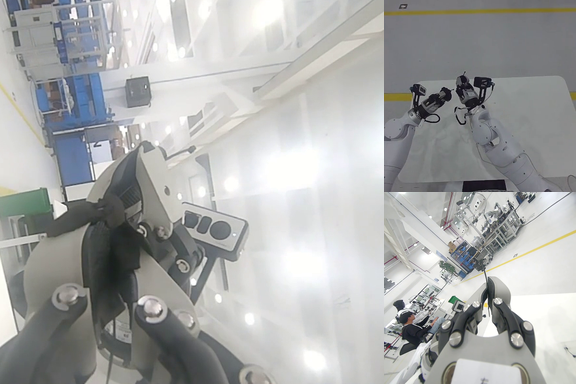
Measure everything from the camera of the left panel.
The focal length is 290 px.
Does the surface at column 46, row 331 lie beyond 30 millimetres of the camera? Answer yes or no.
Yes
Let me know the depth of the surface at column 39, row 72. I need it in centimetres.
About 500.4 centimetres
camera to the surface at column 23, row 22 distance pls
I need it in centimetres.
About 468.1 centimetres
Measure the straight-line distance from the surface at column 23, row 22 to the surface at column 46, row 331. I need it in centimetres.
About 605.2 centimetres
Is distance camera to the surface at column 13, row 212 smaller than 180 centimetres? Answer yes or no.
No
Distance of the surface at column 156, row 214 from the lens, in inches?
About 6.7 inches
